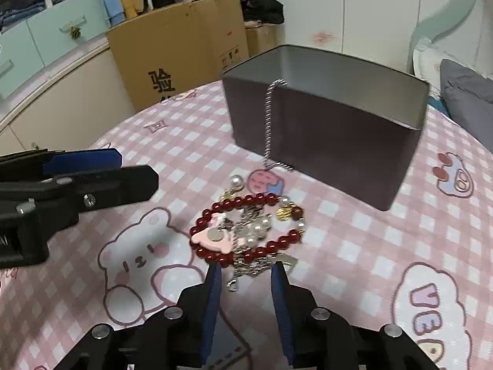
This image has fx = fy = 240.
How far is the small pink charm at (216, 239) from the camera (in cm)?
15.2
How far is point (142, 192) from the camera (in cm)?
11.0
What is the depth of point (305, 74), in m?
0.207
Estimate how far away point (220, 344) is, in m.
0.112
